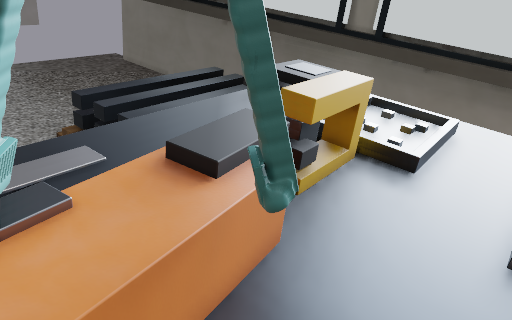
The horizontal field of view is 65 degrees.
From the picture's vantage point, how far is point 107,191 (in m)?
0.365

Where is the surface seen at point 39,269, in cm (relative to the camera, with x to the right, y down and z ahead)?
(-14.6, 7.4, 27.1)

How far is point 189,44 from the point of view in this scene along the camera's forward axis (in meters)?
3.836

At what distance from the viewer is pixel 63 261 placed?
28.1 centimetres

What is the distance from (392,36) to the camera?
2676 millimetres

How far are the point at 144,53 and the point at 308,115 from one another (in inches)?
159.67

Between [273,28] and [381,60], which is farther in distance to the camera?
[273,28]

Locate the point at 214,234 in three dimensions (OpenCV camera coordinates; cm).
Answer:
(-3.7, 6.6, 35.6)

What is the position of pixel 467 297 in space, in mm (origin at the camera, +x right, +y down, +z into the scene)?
(248, 161, 471)

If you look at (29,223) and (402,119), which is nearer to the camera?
(29,223)

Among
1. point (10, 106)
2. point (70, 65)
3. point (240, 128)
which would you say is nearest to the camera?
point (240, 128)

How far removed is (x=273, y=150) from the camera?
0.968 feet

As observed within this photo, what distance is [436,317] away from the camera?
0.437 m

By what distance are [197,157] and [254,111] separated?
0.477 feet

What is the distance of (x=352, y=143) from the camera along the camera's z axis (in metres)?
0.747

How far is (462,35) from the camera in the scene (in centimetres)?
237.6

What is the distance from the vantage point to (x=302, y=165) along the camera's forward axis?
0.581 m

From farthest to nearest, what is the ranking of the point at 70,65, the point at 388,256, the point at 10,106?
the point at 70,65 → the point at 10,106 → the point at 388,256

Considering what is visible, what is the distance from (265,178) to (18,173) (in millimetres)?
452

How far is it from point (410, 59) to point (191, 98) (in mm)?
1387

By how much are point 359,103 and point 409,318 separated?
38.4 cm

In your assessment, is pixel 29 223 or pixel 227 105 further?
pixel 227 105

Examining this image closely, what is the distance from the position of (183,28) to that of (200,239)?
378.3 centimetres
